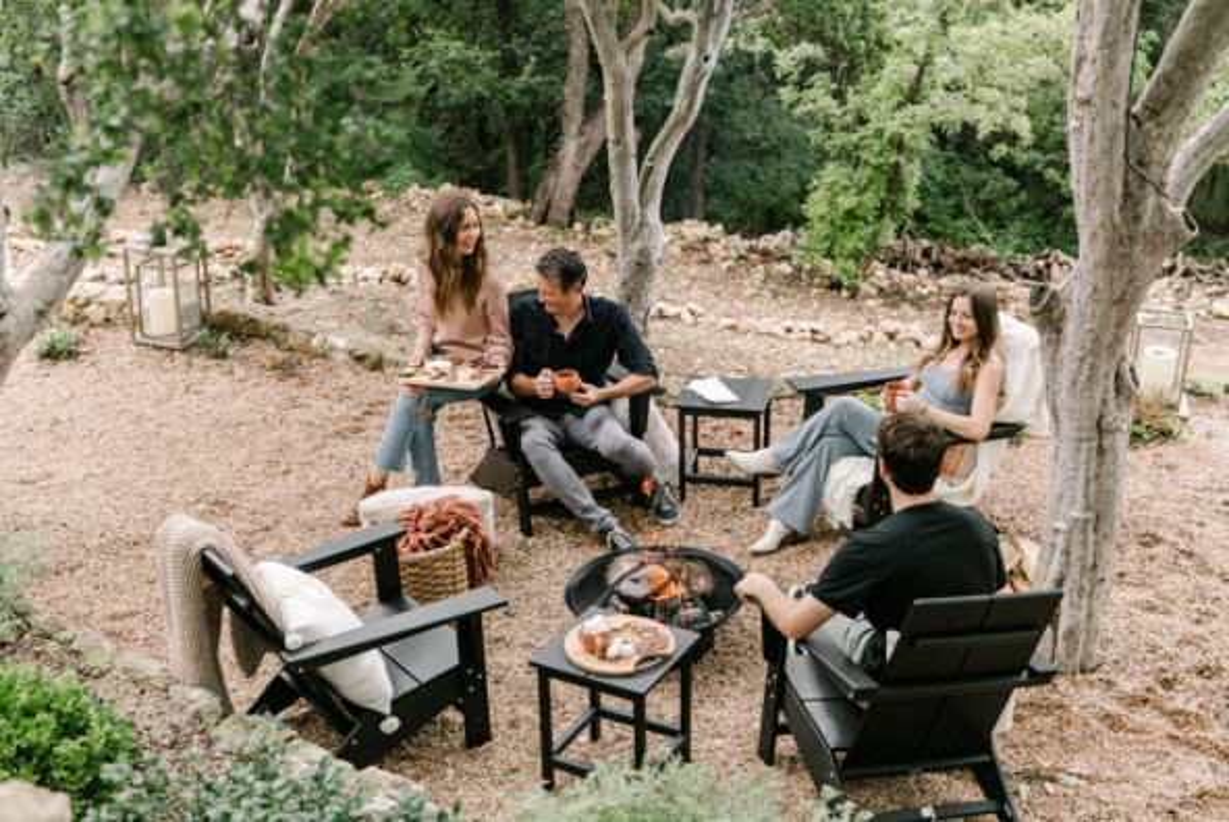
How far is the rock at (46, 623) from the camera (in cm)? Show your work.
Opposite edges: (26, 618), (70, 633)
True size ~ 15.4 cm
Apparent size = sqrt((70 - 26)**2 + (633 - 618)**2) = 46 px
Focal length ~ 1080 px
Depth = focal length * true size / apparent size = 1080 * 15.4 / 46 = 361.6 cm
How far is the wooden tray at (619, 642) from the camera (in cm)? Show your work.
Opposite edges: (563, 645), (675, 645)
True size ~ 34.6 cm
Apparent size = 675 - 563 = 112 px
Depth = focal length * true size / apparent size = 1080 * 34.6 / 112 = 333.6 cm
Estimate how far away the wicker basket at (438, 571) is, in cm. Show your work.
Opposite edges: (400, 583), (467, 560)
True size ~ 28.1 cm
Apparent size = sqrt((467 - 400)**2 + (583 - 560)**2) = 71 px
Depth = focal length * true size / apparent size = 1080 * 28.1 / 71 = 427.4 cm
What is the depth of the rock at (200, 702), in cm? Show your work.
Opposite edges: (168, 692), (224, 714)
True size ~ 17.7 cm
Apparent size = sqrt((224 - 168)**2 + (714 - 692)**2) = 60 px
Depth = focal length * true size / apparent size = 1080 * 17.7 / 60 = 318.6 cm
